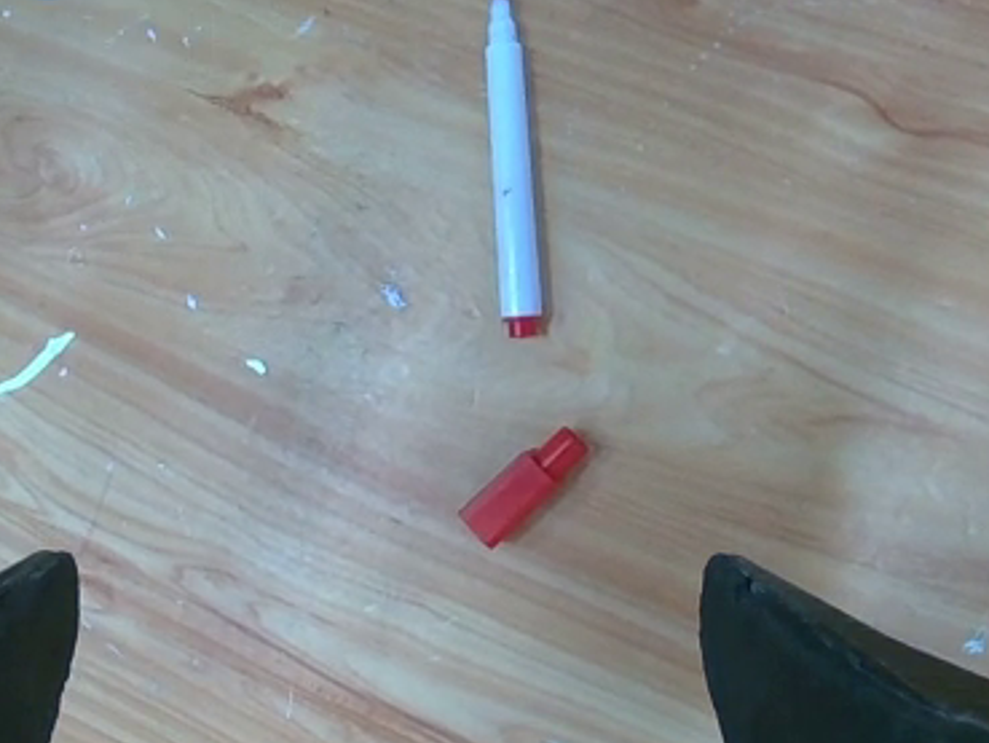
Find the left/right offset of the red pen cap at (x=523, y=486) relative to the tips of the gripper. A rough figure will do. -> 0.04m right
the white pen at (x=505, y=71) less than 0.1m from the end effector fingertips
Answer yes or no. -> no
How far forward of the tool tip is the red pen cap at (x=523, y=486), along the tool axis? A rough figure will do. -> 0.07m
